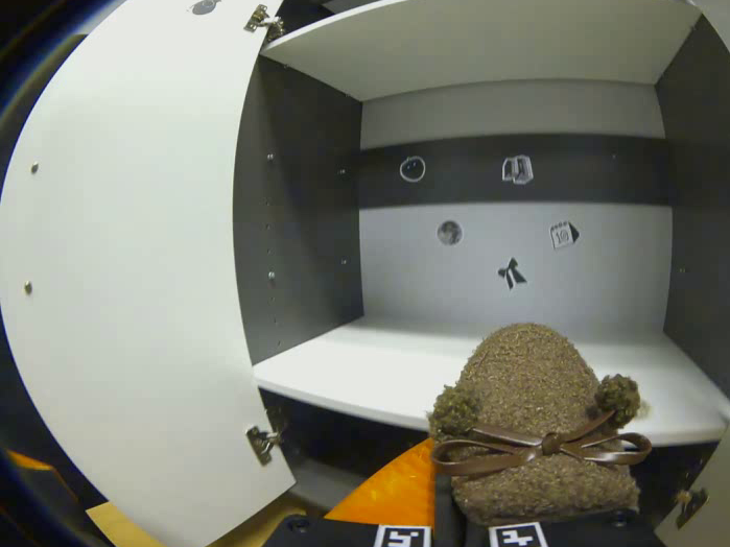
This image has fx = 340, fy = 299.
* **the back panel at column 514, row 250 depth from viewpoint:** 44.8 cm
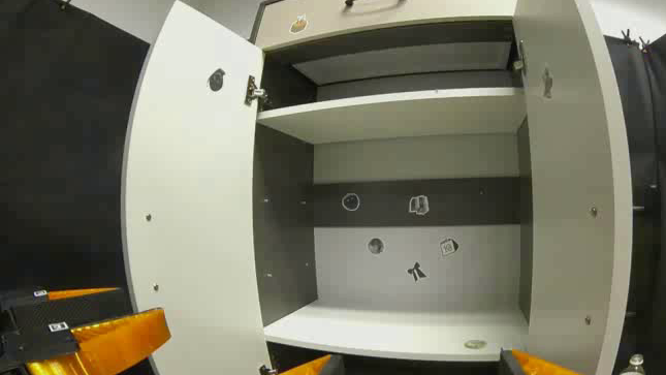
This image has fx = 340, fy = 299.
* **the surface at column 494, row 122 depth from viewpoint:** 60.9 cm
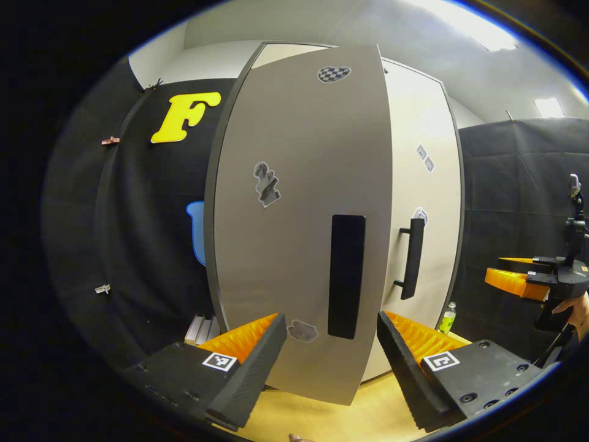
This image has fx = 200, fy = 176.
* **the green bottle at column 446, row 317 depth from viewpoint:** 53.5 cm
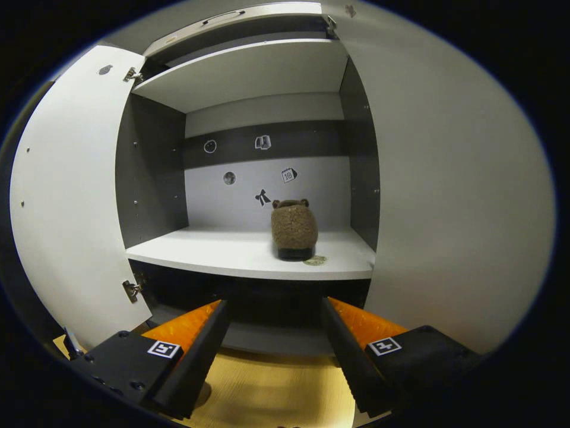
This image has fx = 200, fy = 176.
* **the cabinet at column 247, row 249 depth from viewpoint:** 34.1 cm
